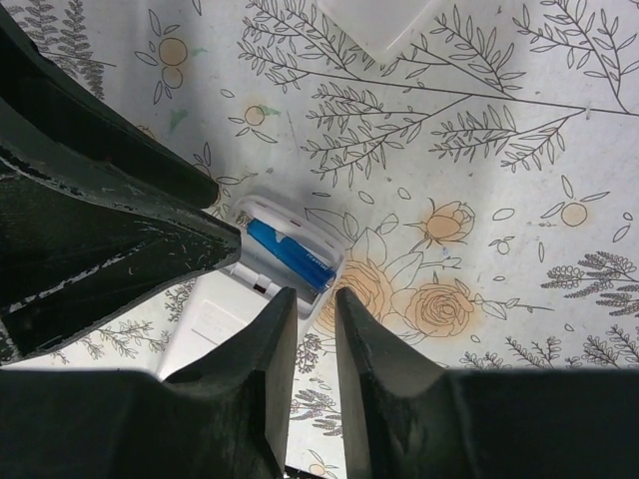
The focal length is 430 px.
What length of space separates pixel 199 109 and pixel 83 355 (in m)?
0.156

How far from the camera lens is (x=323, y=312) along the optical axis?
0.201 metres

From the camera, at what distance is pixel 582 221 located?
0.544 ft

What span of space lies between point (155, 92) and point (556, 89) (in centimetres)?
15.9

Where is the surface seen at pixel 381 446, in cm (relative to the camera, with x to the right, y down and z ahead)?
(0.8, 2.6, 5.4)

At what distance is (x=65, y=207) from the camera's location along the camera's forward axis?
0.394 ft

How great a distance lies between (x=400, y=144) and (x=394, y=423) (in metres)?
0.139

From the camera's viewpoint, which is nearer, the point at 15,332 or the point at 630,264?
the point at 15,332

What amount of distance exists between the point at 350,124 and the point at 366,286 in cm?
7.0

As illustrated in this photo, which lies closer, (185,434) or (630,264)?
(185,434)

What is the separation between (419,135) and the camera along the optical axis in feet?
0.553

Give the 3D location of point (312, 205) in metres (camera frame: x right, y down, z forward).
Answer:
(-0.003, -0.015, 0.186)

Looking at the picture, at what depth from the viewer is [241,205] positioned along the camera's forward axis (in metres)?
0.184

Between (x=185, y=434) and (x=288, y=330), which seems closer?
(x=185, y=434)

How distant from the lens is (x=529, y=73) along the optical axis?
6.09 inches

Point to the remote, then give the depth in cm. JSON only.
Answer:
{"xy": [215, 319], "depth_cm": 19.3}

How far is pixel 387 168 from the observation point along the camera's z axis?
175 mm

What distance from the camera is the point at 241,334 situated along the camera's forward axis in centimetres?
10.1
